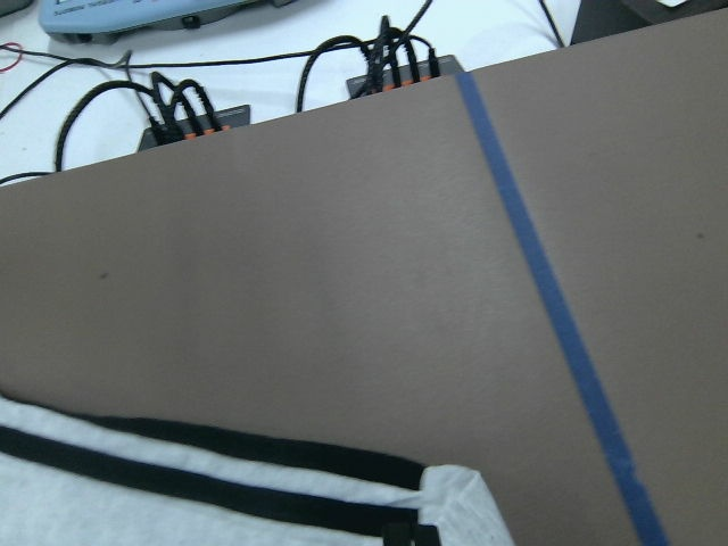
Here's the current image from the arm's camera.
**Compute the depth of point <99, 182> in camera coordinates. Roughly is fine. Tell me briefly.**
Roughly 12 in from the viewpoint.

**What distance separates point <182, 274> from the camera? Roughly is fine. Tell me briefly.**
Depth: 11 in.

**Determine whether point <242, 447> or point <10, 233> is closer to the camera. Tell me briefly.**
Pretty sure it's point <242, 447>.

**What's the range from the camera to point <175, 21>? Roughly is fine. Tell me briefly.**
I'd estimate 20 in.

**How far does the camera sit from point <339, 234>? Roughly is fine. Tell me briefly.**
Looks like 11 in.

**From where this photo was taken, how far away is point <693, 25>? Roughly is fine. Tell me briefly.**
Approximately 12 in.

